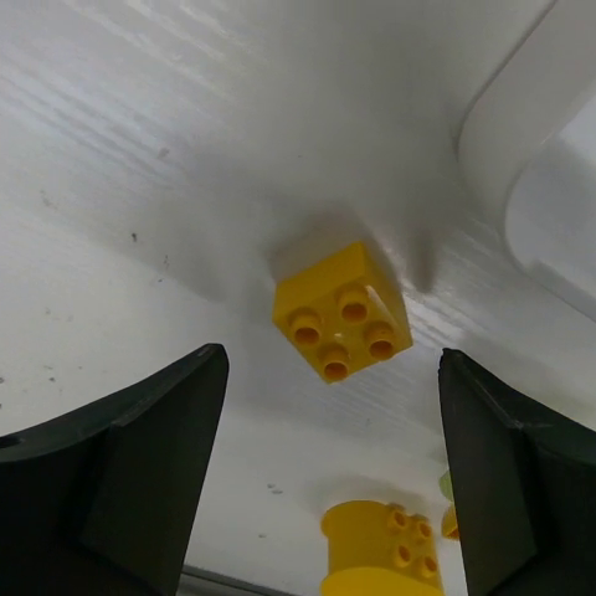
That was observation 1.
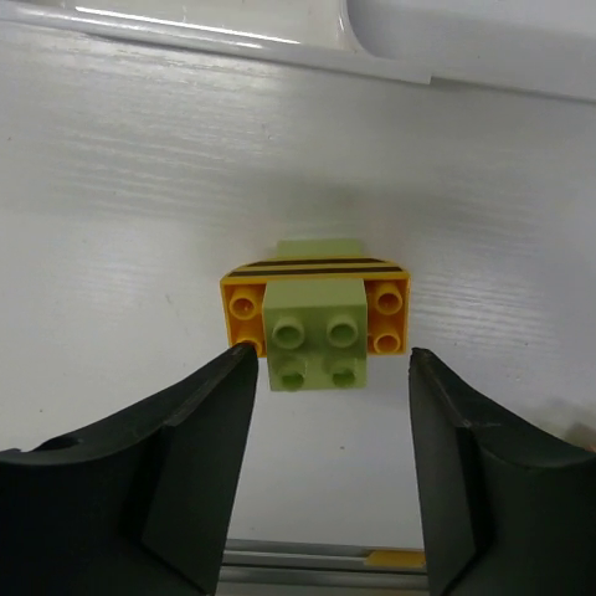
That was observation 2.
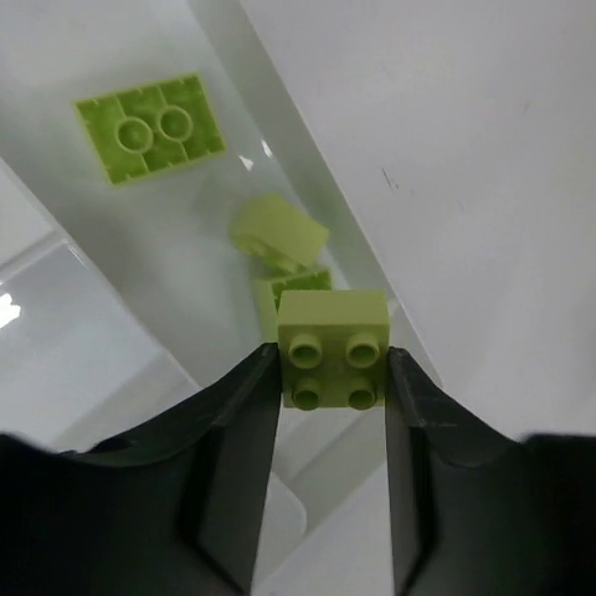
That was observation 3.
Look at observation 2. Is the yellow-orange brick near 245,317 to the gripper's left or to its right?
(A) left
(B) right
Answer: (A) left
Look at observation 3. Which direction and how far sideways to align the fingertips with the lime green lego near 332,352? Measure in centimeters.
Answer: right 0.2 cm
